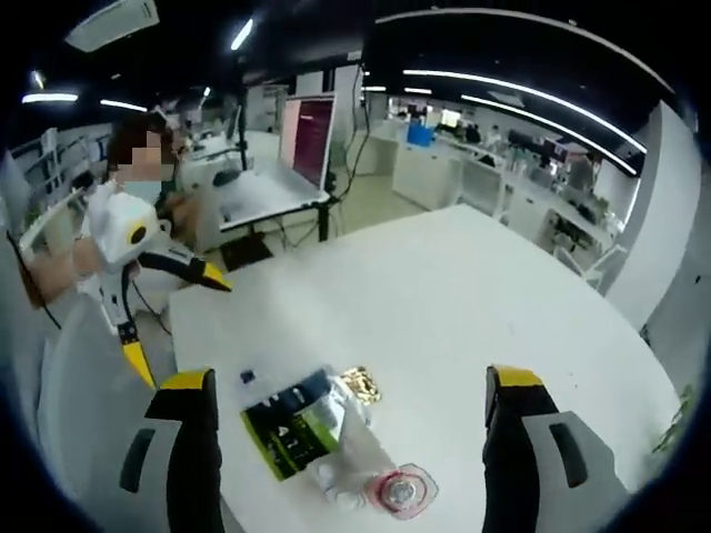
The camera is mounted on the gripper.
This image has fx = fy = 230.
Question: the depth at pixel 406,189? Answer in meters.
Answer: Close to 2.848m.

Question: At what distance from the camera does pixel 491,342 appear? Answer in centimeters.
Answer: The camera is 38.9cm from pixel 491,342.

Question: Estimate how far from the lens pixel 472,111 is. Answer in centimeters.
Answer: Depth: 398.0cm.

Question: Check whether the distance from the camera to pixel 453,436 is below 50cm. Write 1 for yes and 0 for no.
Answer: 1

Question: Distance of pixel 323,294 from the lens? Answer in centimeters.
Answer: That's 47.0cm.

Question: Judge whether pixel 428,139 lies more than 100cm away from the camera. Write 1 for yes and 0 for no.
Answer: 1

